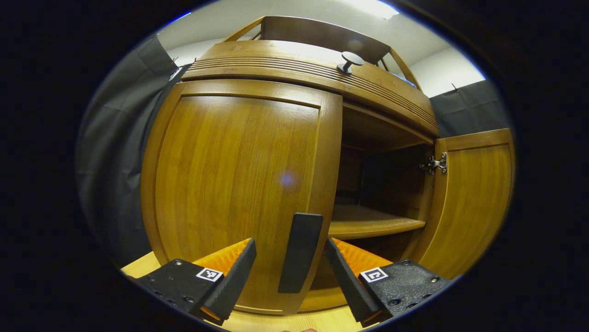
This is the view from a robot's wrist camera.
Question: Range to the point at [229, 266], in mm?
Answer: Approximately 78 mm.

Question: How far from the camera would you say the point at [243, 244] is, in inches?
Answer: Approximately 5 in.

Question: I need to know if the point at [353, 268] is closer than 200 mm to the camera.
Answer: yep

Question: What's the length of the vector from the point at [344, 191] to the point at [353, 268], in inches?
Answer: The distance is about 20 in.

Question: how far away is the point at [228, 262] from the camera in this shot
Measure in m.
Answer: 0.08 m or so.

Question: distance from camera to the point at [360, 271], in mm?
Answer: 71 mm from the camera.

